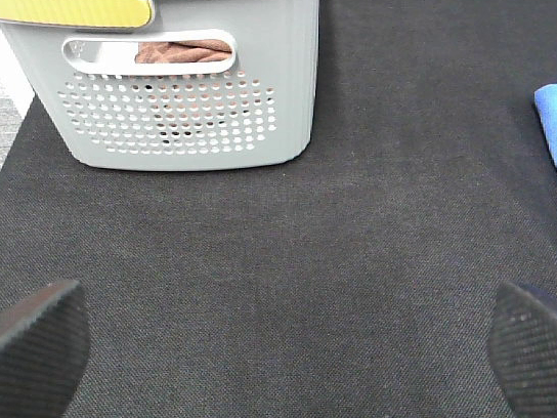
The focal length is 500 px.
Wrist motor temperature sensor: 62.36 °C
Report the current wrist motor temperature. The wrist motor temperature is 62.36 °C.
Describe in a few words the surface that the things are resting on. Dark woven fabric
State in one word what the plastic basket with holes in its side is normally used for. Storage
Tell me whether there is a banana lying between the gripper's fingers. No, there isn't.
i need the depth for the spot at pixel [318, 372]
Give it in m. No need to be exact. 0.34 m.
